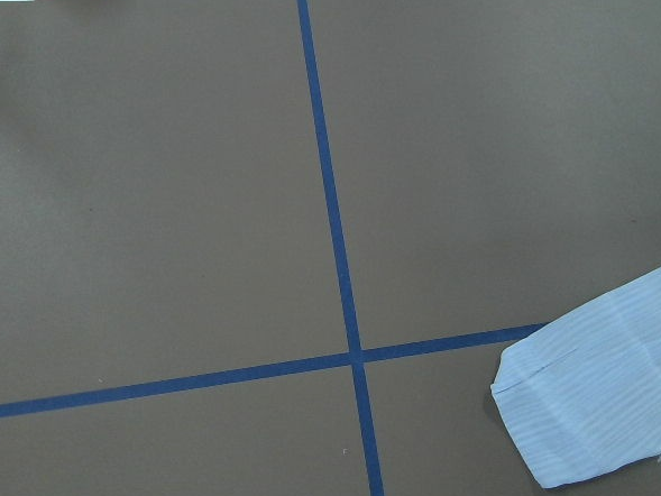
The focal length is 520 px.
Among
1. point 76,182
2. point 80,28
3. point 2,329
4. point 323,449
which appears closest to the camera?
point 323,449

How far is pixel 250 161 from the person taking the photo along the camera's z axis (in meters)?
0.475

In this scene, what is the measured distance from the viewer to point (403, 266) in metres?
0.442

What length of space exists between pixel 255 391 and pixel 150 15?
385 millimetres

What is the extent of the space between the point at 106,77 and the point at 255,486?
393 millimetres

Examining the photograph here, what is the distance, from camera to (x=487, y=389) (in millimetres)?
411

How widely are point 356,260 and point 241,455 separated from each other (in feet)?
0.582

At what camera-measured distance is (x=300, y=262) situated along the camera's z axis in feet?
1.460

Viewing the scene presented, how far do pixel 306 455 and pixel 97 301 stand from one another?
212 mm

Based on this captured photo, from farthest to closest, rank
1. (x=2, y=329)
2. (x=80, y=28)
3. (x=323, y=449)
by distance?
(x=80, y=28) > (x=2, y=329) > (x=323, y=449)

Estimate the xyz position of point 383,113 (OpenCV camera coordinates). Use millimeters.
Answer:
(50, -126, 488)

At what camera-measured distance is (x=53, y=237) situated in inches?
17.93

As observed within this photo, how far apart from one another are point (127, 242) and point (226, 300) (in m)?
0.102

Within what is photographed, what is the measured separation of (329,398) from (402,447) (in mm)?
66

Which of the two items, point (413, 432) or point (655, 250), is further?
point (655, 250)

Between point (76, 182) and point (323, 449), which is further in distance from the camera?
point (76, 182)

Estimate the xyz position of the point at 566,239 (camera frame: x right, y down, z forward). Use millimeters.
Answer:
(204, -7, 447)

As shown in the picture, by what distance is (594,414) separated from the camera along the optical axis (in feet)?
1.316

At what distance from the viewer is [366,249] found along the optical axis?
447 millimetres

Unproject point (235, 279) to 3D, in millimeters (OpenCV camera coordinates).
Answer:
(-80, 27, 441)

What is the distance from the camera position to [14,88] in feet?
1.649

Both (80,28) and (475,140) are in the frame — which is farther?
(80,28)

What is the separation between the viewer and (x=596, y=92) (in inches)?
19.35
